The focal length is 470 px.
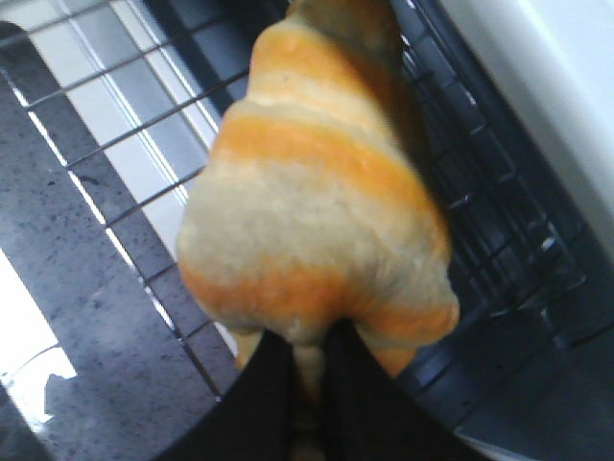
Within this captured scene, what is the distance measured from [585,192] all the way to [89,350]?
0.208m

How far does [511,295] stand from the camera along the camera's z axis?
0.759 feet

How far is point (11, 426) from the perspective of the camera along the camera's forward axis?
0.651 feet

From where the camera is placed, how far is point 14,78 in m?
0.225

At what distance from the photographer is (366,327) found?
0.120 m

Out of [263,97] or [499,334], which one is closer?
[263,97]

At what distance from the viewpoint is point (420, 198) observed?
0.427 feet

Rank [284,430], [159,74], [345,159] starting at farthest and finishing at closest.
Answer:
[159,74] > [345,159] > [284,430]

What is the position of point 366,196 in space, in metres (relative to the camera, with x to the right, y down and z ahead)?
(0.014, -0.006, 0.119)

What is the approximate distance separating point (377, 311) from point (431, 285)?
0.057ft

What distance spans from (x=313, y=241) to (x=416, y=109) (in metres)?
0.062

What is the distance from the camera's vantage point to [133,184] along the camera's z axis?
0.235 m

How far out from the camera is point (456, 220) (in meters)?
0.246

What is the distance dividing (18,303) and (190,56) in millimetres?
134

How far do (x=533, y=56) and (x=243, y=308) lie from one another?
76mm

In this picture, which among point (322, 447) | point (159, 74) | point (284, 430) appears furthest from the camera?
point (159, 74)

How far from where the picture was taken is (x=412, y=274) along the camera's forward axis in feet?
0.398

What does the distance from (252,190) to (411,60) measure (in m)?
0.170

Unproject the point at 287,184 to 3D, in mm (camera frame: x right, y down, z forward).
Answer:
(-6, -9, 116)

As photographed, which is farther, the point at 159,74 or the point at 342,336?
the point at 159,74

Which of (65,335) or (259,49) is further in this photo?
(65,335)

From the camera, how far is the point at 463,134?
9.91 inches

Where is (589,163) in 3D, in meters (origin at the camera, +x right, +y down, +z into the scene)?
(0.047, -0.010, 0.080)
